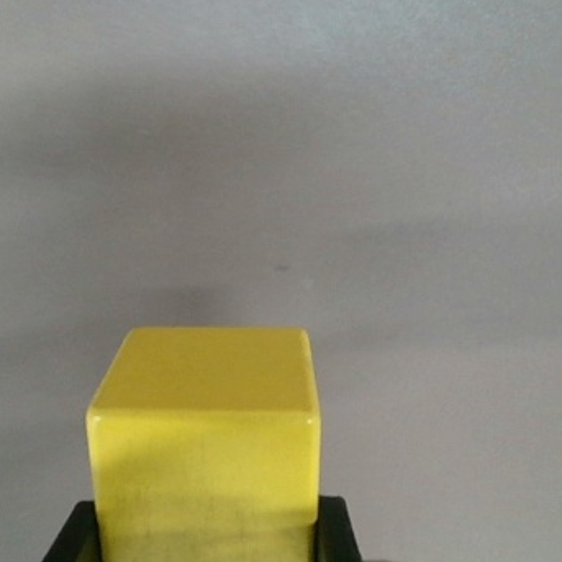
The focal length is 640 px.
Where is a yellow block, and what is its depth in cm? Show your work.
Pixel: (205, 413)
Edges: (90, 462), (318, 462)
Size in pixels = 318 - 90 = 228 px
True size: about 4.8 cm
Depth = focal length * true size / size in pixels = 640 * 4.8 / 228 = 13.5 cm
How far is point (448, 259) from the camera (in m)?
0.256
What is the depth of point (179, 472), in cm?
13.1
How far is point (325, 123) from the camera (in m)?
0.237
